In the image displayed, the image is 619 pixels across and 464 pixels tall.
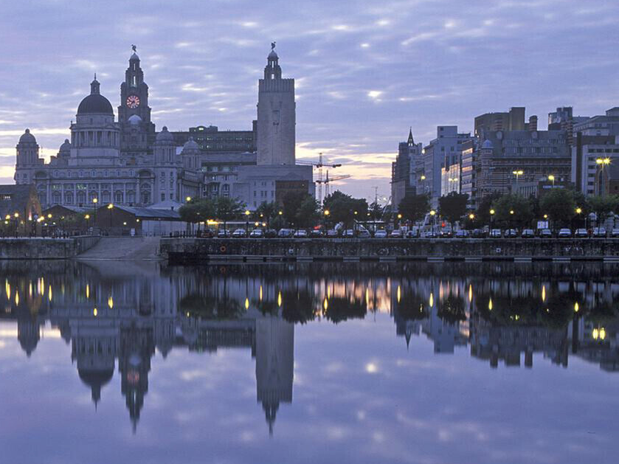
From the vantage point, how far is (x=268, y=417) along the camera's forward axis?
2277 centimetres

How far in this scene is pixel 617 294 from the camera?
5705 centimetres

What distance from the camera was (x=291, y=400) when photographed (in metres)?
24.9

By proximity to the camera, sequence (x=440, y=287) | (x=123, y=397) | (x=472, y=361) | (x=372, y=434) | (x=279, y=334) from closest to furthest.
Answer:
(x=372, y=434) < (x=123, y=397) < (x=472, y=361) < (x=279, y=334) < (x=440, y=287)

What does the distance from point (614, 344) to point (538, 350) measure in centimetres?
343

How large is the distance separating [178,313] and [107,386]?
20261 millimetres

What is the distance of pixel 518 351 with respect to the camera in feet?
108

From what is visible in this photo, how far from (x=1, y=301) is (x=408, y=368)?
32.3m

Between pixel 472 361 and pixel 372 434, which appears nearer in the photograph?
pixel 372 434

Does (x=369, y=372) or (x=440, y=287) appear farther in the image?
(x=440, y=287)

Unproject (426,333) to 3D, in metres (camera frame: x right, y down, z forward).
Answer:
(5.17, 4.48, 38.77)

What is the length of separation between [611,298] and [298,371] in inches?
1236

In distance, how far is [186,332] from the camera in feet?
131

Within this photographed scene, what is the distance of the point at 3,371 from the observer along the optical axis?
1173 inches

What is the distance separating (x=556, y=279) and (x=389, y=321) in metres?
32.1

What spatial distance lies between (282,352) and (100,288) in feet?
109

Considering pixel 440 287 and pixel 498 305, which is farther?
pixel 440 287

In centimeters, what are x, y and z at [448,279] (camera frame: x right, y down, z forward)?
(1129, 391, 7117)

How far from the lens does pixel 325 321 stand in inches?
1709

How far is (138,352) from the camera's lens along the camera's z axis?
110ft

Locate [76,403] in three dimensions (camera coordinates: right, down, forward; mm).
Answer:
(-6561, 4841, 24892)

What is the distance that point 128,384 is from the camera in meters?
27.4

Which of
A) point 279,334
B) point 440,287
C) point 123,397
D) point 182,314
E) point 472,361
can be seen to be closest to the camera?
point 123,397
